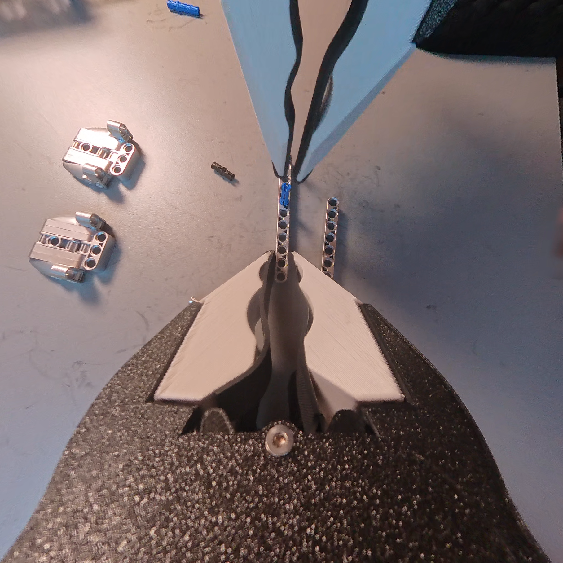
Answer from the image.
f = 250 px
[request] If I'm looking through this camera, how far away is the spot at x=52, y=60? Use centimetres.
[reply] 17.9 cm
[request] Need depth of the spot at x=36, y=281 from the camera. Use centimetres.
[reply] 14.5 cm
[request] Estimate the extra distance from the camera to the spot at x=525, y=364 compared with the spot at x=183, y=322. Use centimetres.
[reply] 5.9 cm
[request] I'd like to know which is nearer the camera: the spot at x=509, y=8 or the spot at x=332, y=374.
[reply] The spot at x=332, y=374
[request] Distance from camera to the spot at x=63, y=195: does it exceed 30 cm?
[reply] No
